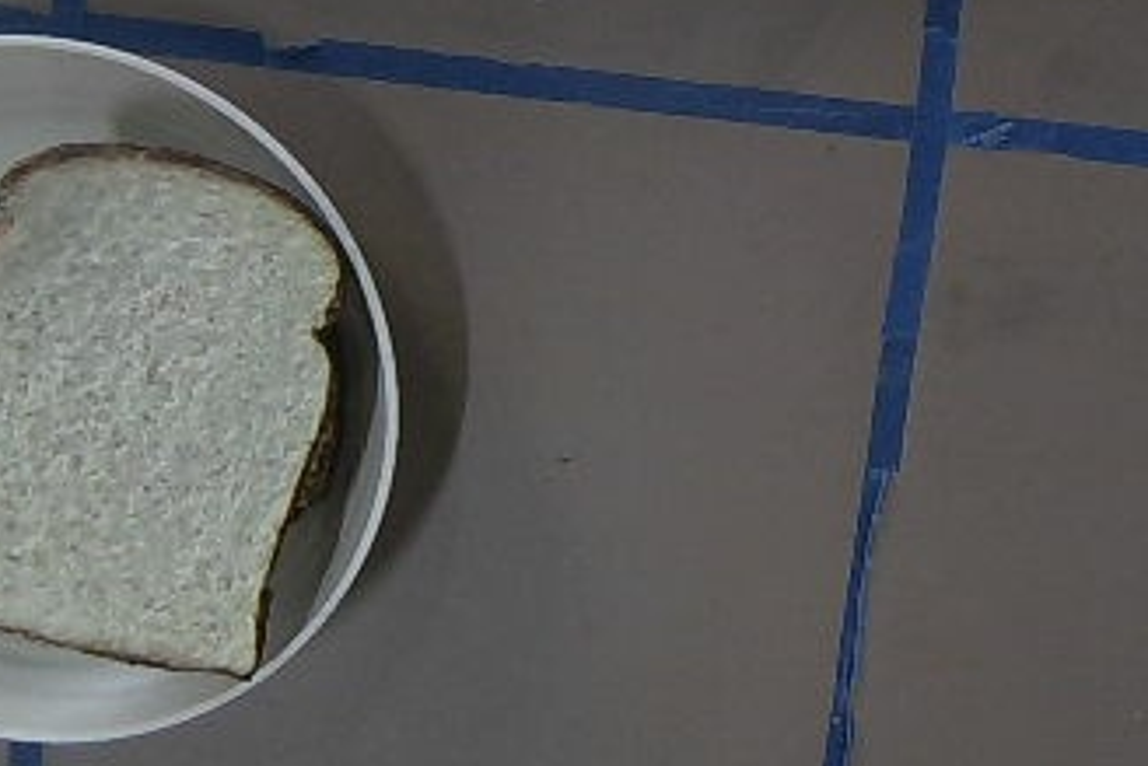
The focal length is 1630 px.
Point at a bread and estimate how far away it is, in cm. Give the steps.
Position in the image: (110, 421)
Edges: (43, 637), (184, 157)
Apparent size = √((184 - 43)² + (637 - 157)²) = 500 px
Real size ≈ 13.1 cm
Depth = focal length × real size / apparent size = 1630 × 13.1 / 500 = 42.7 cm
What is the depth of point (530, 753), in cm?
48.6
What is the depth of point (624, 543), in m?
0.477
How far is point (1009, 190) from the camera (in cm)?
46.2
